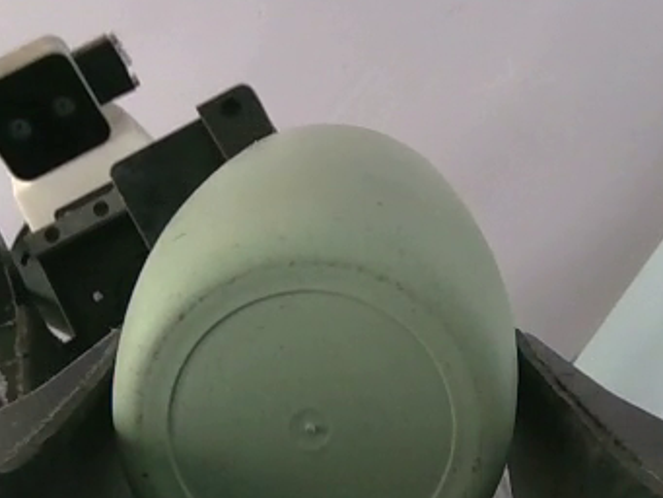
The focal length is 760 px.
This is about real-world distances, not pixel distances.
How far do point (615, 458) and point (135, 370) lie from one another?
0.06 metres

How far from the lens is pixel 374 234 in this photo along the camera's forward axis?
0.10 metres

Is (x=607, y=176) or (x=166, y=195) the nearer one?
(x=166, y=195)

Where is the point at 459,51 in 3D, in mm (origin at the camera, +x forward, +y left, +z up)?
(760, -128, 197)

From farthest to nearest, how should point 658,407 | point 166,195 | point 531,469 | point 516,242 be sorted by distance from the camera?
point 516,242
point 658,407
point 166,195
point 531,469

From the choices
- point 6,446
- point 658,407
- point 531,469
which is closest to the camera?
point 6,446

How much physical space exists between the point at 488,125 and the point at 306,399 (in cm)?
71.6

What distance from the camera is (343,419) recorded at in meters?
0.10

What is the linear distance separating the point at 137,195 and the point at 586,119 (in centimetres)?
60.3

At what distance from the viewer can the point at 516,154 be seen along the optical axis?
787 mm

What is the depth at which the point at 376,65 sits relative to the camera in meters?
0.77

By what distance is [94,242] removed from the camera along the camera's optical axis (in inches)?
11.48

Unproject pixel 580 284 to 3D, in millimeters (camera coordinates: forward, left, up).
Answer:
(823, -270, -39)

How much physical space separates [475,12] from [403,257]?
0.71 metres

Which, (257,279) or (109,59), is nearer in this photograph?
(257,279)

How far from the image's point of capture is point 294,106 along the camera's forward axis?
77.9 cm

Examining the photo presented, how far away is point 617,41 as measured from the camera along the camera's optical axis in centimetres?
75.3

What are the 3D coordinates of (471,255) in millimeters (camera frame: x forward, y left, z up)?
(110, -20, -1)

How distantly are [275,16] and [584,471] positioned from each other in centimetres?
71.9

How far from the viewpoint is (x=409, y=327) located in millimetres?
95

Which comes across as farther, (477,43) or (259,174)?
(477,43)

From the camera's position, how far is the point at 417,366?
0.316 ft

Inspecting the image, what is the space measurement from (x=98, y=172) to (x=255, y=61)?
1.605ft
